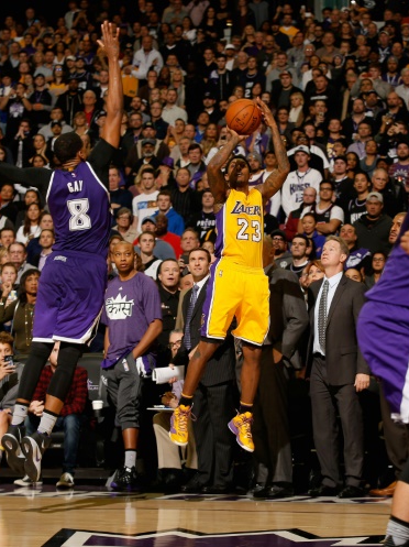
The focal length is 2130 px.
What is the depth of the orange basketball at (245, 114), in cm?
1660.9
